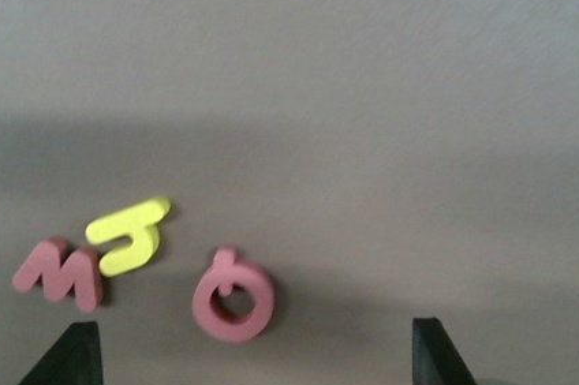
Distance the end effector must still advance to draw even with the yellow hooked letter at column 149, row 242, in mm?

47

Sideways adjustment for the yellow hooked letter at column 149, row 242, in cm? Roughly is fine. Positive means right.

-5

